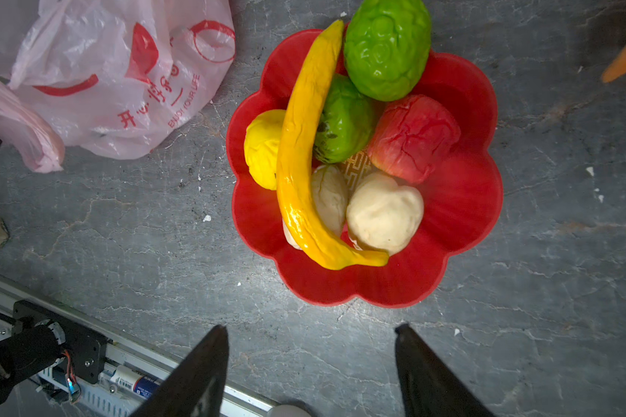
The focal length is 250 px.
<question>Which half of the frame is the better place to drop a tool that must not touch the part of the red dish at [463, 190], left or right?</question>
<answer>left</answer>
<question>A person stands in front of the camera, facing it. Which of their hands, right or left, is farther from the red dish at [463, 190]?</question>
<answer>right</answer>
